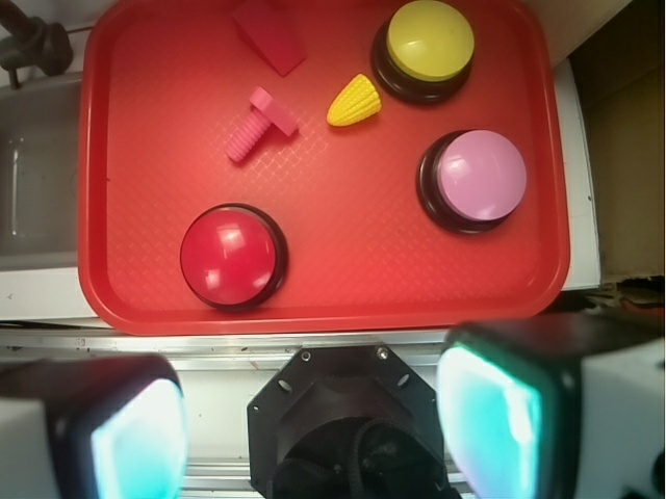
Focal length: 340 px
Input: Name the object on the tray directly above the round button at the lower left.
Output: A pink toy bolt
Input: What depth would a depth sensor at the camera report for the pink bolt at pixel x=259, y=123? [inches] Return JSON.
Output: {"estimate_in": 10.5}
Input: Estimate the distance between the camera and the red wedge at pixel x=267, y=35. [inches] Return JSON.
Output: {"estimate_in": 11.3}
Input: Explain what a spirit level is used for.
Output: A spirit level is used to check whether a surface is horizontal or vertical.
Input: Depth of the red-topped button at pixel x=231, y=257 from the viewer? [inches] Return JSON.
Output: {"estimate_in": 9.9}
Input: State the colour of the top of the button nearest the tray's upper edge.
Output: The top of that button is yellow.
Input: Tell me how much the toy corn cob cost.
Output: I can't tell what the toy corn cost from a photo.
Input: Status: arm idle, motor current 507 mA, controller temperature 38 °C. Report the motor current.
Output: The motor current is 507 mA.
